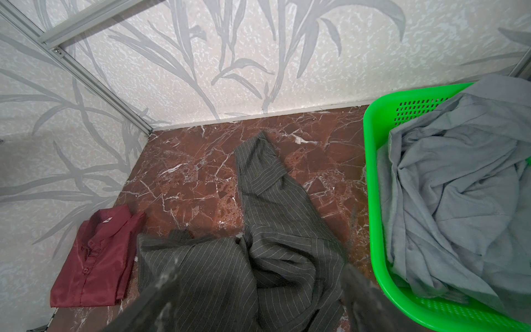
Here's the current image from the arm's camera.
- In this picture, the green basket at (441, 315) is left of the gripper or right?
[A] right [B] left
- [A]
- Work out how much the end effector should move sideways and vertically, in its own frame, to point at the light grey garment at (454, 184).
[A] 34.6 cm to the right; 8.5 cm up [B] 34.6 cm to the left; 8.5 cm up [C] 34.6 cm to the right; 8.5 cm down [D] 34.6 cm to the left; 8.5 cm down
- [C]
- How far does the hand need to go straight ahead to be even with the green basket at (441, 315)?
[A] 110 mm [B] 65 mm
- [B]
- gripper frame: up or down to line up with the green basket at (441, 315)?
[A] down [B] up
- [A]
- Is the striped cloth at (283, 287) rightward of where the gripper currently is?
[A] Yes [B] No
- [A]
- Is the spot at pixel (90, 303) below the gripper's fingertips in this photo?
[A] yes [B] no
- [A]
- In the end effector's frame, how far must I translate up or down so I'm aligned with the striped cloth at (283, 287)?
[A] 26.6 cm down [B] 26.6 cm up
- [A]
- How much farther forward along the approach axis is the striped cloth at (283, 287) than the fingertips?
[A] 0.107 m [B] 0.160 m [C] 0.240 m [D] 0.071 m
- [B]
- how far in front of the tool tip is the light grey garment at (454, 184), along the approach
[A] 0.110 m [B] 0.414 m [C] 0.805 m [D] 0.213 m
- [D]
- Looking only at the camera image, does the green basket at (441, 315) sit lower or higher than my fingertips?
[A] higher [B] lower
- [B]
